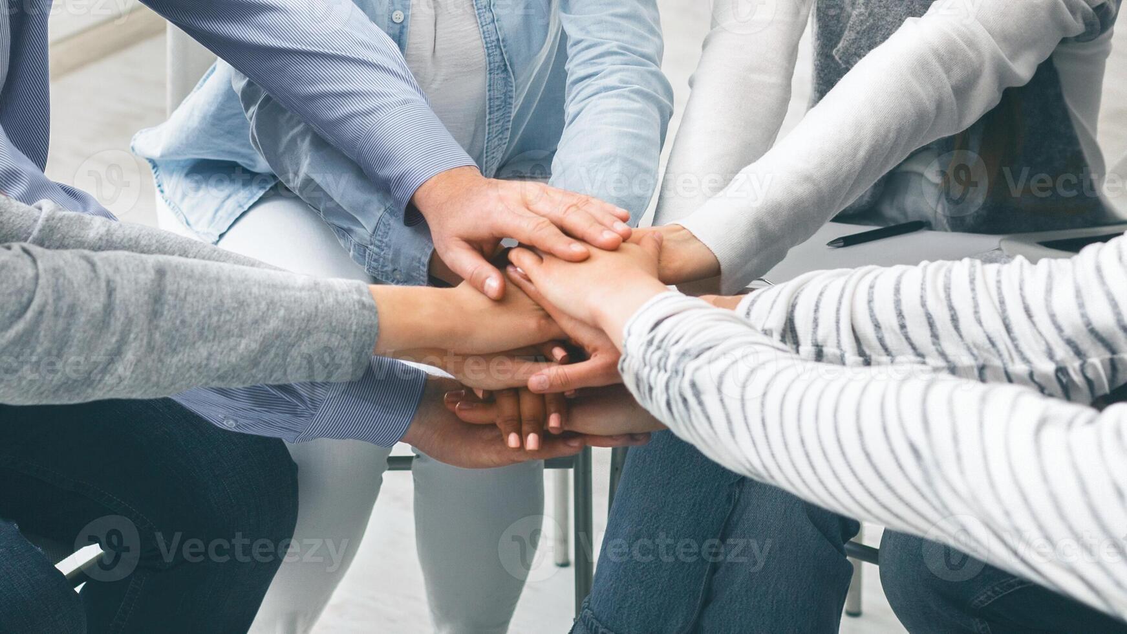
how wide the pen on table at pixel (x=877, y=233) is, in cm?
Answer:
About 1.1 centimetres.
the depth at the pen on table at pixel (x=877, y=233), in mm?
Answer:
I'd estimate 1399 millimetres.
